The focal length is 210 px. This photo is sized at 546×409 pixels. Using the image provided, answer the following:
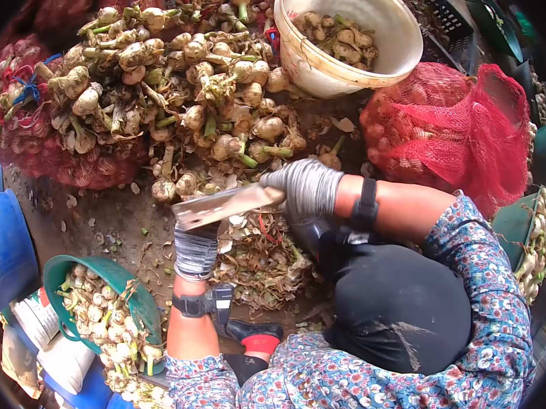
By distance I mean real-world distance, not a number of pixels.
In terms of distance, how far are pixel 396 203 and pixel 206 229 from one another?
269mm

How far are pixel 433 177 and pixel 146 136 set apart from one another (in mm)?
632

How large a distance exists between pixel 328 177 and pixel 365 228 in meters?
0.10

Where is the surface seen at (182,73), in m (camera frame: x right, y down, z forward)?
(-0.199, -0.293, 0.369)

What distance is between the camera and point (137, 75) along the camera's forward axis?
0.26m

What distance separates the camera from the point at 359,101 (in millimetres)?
456

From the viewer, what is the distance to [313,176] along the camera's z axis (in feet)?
0.97

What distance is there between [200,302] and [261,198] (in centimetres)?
18.4

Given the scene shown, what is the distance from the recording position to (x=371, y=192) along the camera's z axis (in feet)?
0.88

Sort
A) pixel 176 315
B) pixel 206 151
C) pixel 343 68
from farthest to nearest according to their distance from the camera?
pixel 206 151 > pixel 176 315 > pixel 343 68

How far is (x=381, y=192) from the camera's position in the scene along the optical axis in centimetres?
26.2

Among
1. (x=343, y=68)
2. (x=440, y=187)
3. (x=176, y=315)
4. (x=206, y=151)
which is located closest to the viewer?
(x=343, y=68)

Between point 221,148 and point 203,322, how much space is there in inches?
13.38

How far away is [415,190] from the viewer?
245mm

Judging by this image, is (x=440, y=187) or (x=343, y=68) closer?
(x=343, y=68)

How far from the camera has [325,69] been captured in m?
0.26

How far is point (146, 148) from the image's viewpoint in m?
0.43

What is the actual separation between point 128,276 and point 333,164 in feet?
2.14

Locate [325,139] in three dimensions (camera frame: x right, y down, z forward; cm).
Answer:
(13.2, -16.3, 49.7)

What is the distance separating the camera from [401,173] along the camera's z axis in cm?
35.3

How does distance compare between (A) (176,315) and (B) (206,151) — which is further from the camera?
(B) (206,151)

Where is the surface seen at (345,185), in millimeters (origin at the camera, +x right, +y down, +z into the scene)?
(102, -28, 286)
